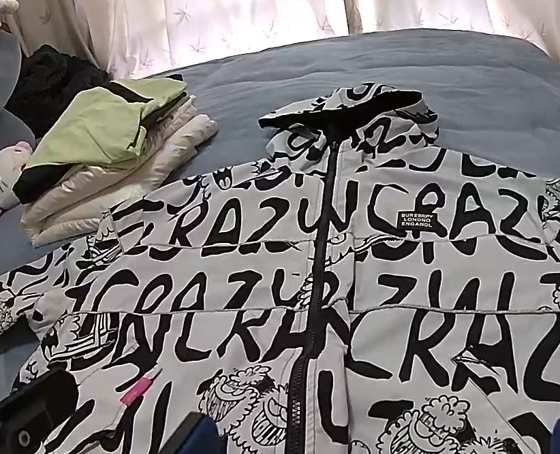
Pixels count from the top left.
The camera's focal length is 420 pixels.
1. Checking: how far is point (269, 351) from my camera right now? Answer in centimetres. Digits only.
36.1
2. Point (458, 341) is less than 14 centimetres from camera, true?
no
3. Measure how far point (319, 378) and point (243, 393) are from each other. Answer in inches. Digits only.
2.3
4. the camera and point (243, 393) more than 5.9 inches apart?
yes
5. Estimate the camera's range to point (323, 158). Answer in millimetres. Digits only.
617
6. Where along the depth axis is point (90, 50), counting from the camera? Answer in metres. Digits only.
1.462
